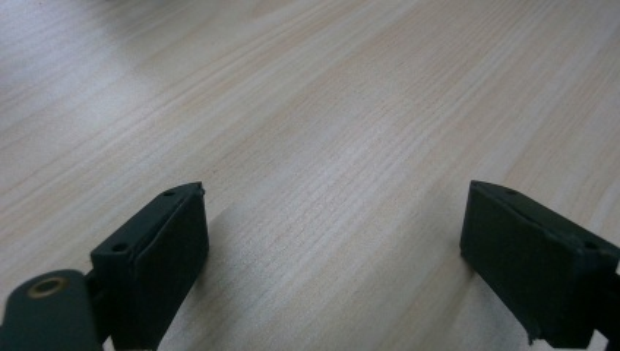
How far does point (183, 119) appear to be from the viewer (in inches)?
5.10

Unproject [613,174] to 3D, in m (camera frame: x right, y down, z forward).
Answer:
(0.115, 0.000, 0.120)

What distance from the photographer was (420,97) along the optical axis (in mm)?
138

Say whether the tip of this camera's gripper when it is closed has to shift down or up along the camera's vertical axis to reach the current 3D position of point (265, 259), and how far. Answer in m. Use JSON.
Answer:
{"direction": "down", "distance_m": 0.020}

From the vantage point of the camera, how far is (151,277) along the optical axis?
61mm

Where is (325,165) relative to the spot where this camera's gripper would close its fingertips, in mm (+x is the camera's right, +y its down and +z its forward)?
(-4, -11, 6)

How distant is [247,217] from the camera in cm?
10.9

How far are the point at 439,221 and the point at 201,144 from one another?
0.093 meters

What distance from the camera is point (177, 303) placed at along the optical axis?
0.072 meters

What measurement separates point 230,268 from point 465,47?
147mm

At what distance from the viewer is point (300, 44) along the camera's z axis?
153 mm

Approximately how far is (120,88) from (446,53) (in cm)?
15.0

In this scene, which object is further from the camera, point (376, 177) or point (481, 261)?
point (376, 177)

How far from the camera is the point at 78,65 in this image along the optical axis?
14.4cm

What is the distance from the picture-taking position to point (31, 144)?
0.401 feet

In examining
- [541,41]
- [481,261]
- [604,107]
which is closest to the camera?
[481,261]

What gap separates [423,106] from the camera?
13.5 centimetres

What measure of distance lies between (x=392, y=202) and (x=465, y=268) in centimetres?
3.1

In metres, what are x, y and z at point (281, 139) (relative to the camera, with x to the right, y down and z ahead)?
(-0.011, -0.014, 0.125)

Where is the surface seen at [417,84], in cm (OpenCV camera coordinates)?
(4.8, -4.1, 14.2)

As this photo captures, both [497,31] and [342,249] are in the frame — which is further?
[497,31]

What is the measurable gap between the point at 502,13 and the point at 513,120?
74 millimetres

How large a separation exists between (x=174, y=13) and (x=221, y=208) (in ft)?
0.377

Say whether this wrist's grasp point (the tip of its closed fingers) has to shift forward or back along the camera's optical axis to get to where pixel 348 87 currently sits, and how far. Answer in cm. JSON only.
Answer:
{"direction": "forward", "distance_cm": 2.6}

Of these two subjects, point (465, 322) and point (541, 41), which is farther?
point (541, 41)

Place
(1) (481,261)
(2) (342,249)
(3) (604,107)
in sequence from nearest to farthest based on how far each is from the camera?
(1) (481,261) < (2) (342,249) < (3) (604,107)

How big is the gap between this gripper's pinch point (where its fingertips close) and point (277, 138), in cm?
3.4
